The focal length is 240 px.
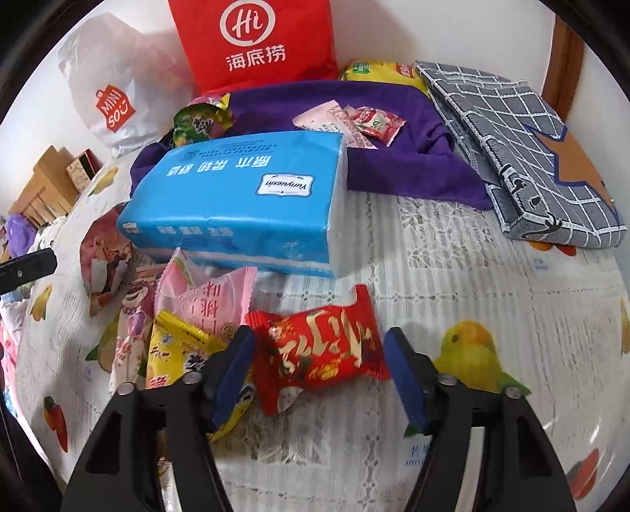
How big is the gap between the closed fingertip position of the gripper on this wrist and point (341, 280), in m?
0.04

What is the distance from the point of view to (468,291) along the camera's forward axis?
13.7 cm

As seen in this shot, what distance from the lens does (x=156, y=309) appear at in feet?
0.40

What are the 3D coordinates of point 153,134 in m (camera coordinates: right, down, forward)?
(-0.309, -0.248, 0.321)

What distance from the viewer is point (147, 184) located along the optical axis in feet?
0.45

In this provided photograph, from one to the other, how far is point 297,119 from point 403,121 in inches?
4.83

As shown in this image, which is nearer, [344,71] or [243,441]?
[243,441]

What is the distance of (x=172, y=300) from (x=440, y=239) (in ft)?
0.60

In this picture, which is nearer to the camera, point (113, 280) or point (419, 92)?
point (113, 280)

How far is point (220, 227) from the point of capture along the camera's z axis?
0.12 m

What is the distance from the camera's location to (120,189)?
0.26m

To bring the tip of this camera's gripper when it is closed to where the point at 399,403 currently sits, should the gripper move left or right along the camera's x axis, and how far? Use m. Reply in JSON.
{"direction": "right", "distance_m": 0.041}

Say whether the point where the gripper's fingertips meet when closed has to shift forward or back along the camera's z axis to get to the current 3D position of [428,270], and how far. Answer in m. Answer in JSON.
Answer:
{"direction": "forward", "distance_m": 0.020}

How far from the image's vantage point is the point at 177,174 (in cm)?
13.4

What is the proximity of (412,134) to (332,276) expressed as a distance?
0.601ft

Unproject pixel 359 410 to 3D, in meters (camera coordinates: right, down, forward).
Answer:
(0.020, 0.073, 0.109)

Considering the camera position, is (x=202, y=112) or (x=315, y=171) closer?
(x=315, y=171)

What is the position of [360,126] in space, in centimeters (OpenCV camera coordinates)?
(4.2, -14.7, 21.9)

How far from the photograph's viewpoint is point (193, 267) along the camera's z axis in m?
0.14

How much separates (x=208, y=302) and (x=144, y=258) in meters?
0.12

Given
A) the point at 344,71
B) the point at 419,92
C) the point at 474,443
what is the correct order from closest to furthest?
the point at 474,443, the point at 419,92, the point at 344,71

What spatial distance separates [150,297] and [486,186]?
28.7cm

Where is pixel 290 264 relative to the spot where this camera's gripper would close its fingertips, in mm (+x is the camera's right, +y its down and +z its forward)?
(-18, -39, 10)

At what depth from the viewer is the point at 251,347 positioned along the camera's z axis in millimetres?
102

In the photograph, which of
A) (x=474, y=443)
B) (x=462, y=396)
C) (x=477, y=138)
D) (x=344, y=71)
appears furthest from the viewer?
(x=344, y=71)

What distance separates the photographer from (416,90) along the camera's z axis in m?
0.24

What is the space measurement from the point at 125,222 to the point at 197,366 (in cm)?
11.5
